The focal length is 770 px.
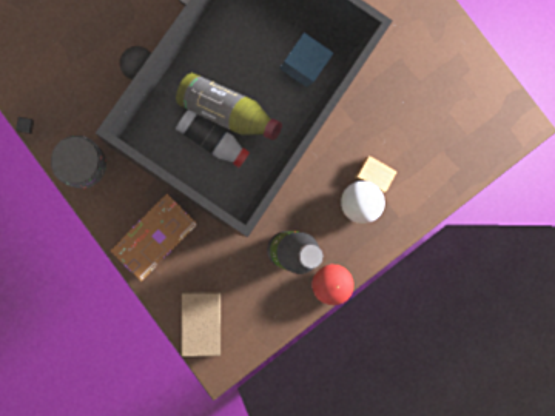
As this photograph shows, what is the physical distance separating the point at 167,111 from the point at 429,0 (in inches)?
19.05

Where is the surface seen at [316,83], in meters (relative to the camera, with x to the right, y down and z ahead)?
(0.065, -0.206, 1.272)

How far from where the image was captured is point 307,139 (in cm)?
109.8

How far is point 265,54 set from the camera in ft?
4.136

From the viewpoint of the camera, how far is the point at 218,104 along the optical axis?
114.8cm

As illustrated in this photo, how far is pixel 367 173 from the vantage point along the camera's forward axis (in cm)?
125.7

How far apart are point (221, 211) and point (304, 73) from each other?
28.4 cm

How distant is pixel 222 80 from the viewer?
1250 millimetres

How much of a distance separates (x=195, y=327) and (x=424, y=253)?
1036 millimetres

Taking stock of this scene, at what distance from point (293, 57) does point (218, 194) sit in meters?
0.252

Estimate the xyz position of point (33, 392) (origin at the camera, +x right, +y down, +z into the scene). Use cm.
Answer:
(-66.0, 49.7, 206.8)

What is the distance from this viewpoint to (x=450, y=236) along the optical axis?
2.086 m

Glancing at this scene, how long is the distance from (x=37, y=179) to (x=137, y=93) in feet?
3.542

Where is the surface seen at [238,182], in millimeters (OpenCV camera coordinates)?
(-64, -42, 1251)

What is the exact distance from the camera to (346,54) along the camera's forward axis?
1.280 m

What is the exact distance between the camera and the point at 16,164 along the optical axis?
81.45 inches

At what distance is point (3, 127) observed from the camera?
206.5 centimetres
